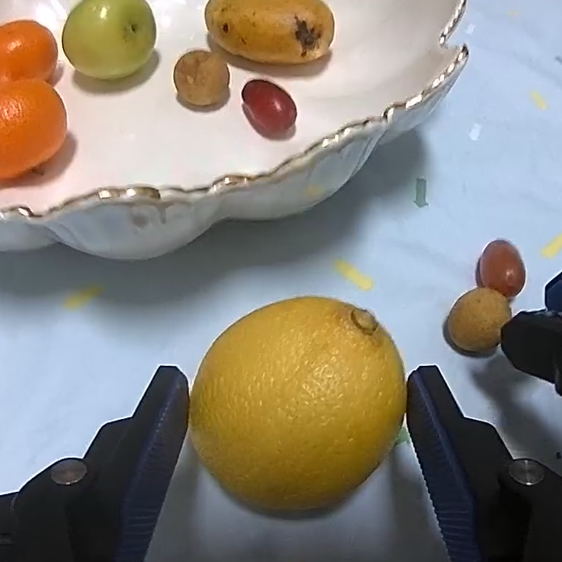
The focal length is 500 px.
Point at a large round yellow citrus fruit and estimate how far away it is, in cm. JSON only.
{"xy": [300, 389], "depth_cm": 10.2}
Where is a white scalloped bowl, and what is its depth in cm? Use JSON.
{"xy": [143, 160], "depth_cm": 20.5}
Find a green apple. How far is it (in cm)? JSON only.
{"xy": [107, 39], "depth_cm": 20.9}
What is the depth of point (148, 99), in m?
0.229
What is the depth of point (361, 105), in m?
0.216
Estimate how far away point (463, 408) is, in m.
0.155
